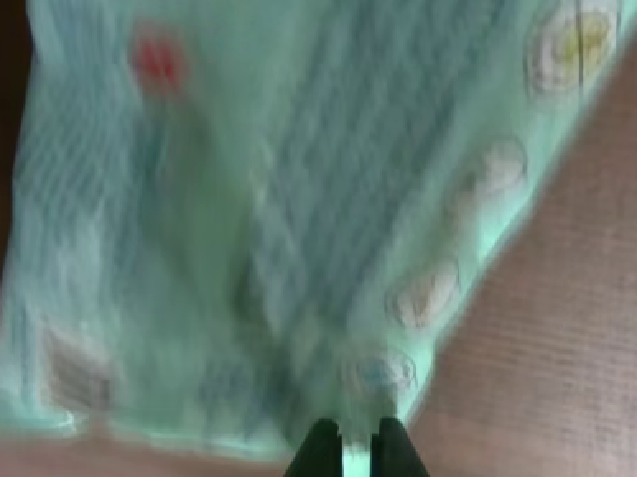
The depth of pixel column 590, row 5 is 3.0 inches.
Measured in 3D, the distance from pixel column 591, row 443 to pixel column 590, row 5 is 3.3 inches.
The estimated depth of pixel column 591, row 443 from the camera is 4.1 inches.
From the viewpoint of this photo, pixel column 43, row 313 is 4.9 inches away.
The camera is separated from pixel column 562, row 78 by 3.2 inches.
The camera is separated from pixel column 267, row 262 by 4.2 inches.
